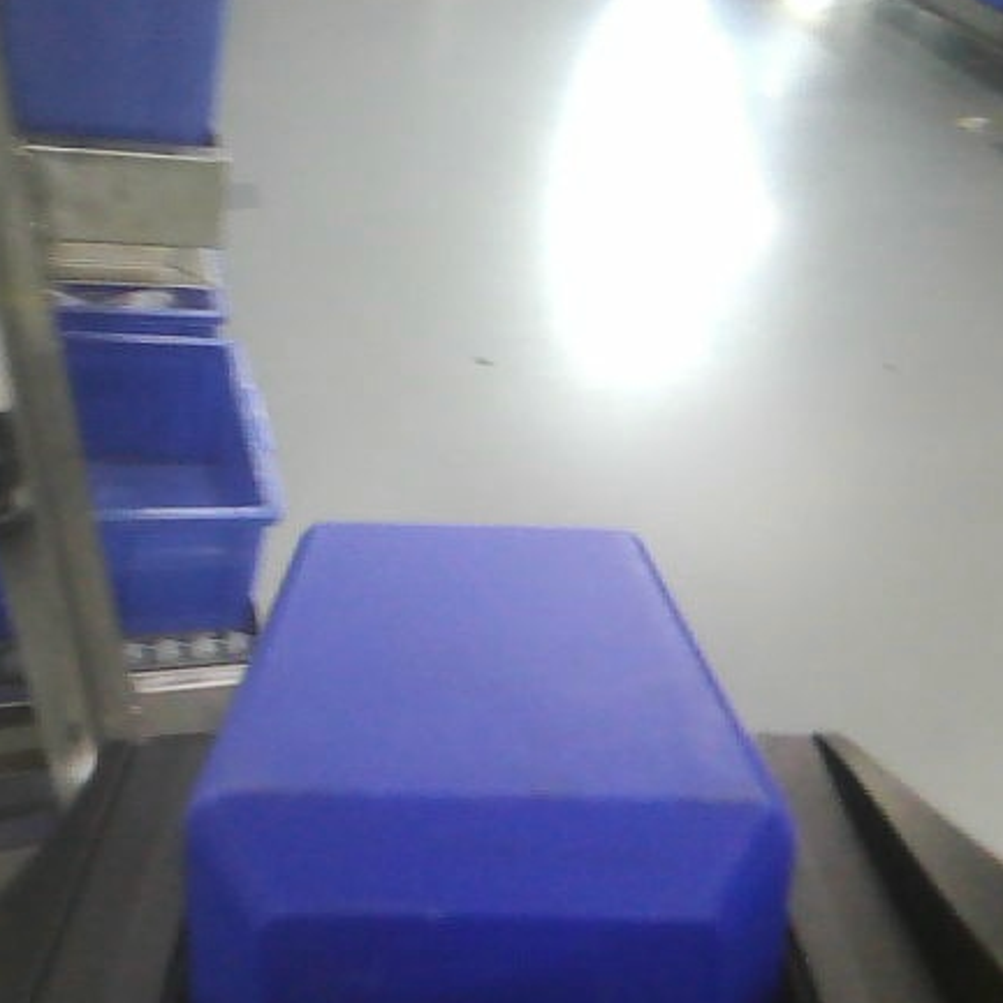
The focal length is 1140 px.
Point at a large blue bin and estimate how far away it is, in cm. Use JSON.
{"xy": [487, 825], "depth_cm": 7.2}
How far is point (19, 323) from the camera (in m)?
0.676
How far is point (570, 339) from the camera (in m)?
2.224
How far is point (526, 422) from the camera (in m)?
2.002
